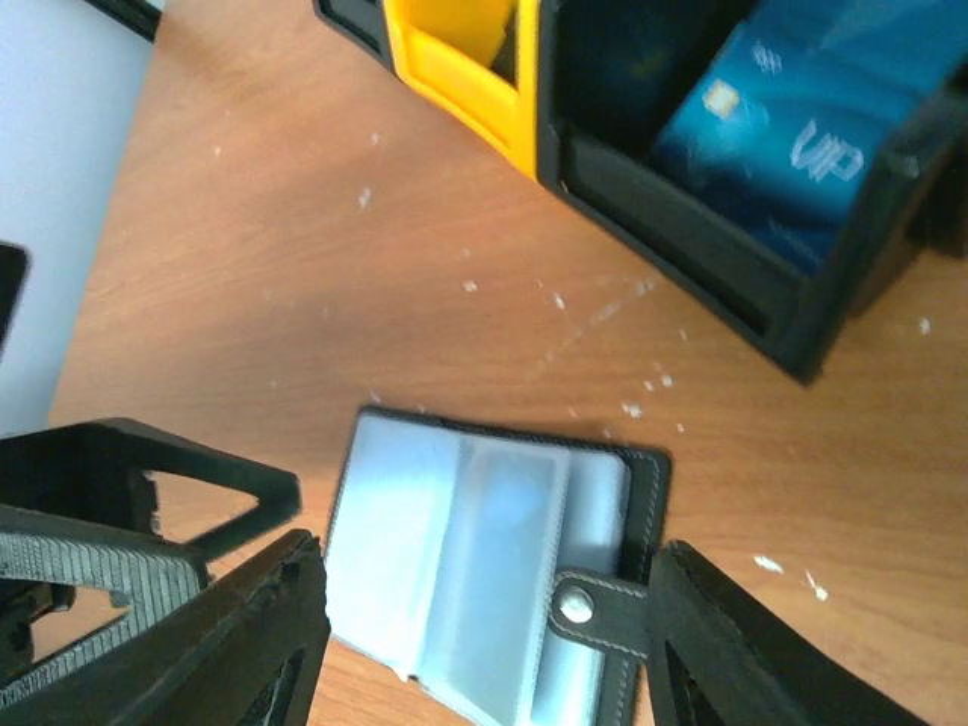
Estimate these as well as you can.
> Forward gap along the gripper's pointing direction between gripper tips and the yellow bin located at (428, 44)?
8.8 in forward.
> the move, not forward, that aims the claw at the yellow bin?
About 1.1 in left and 3.0 in up.
